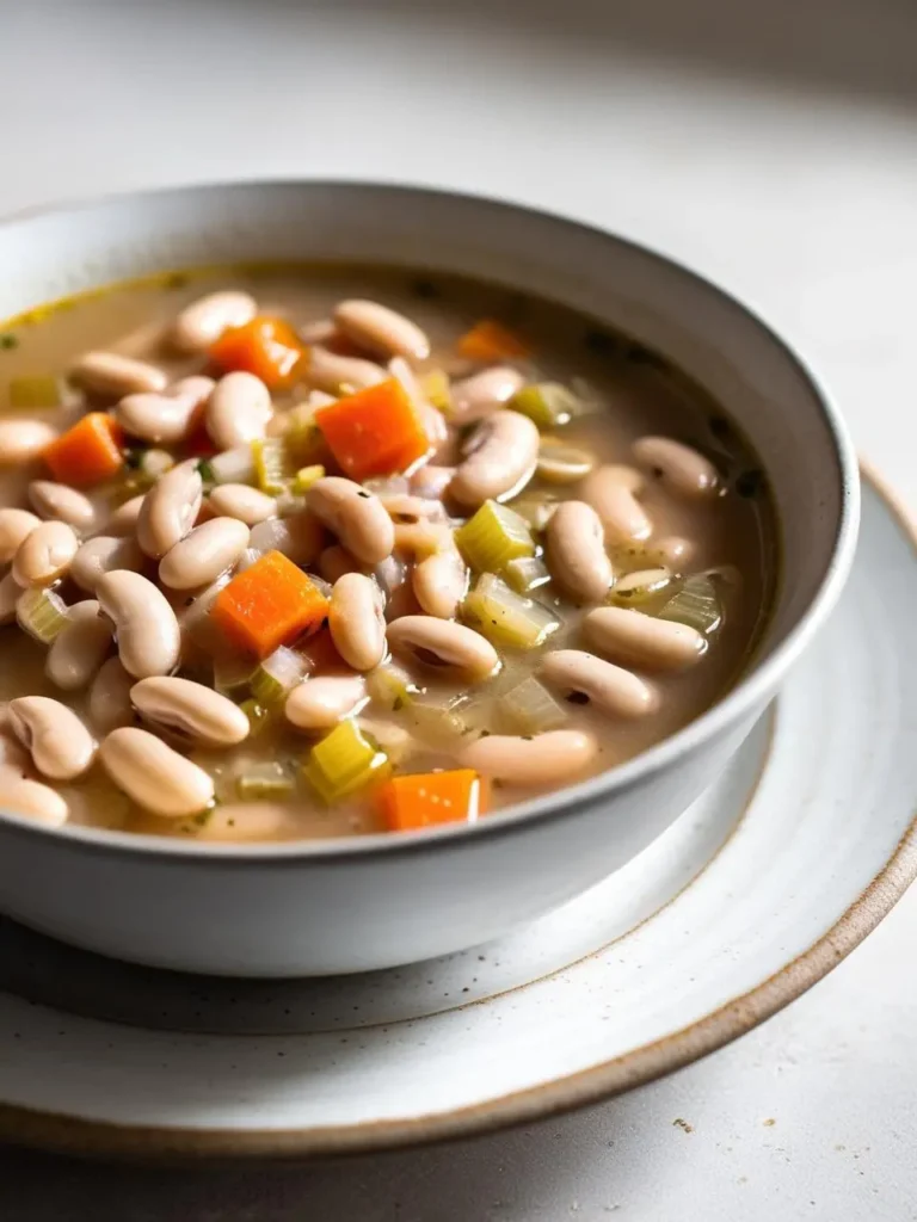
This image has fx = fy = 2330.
Q1. Measure the white bean at column 531, row 757 for me, longest side.
A1. approx. 17 mm

Q2. Planning a pinch grasp on the diced carrot at column 269, row 605: how wide is it?
A2. approx. 12 mm

Q3. Guess how far the chopped celery at column 508, row 615 is from the lens.
A3. approx. 322 mm

